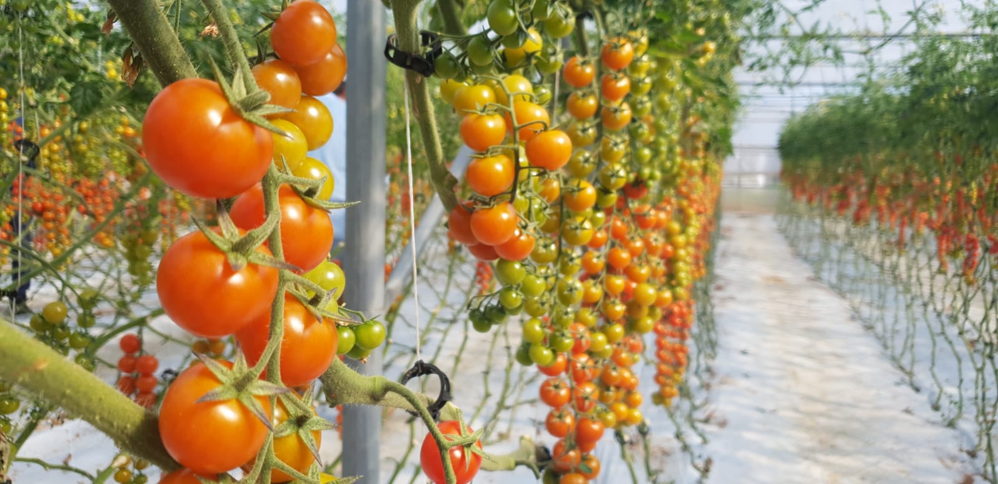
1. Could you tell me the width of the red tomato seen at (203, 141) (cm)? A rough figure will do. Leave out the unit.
3
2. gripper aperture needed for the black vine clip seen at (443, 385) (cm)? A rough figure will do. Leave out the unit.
2
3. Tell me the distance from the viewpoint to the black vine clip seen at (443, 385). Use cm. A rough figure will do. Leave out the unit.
30
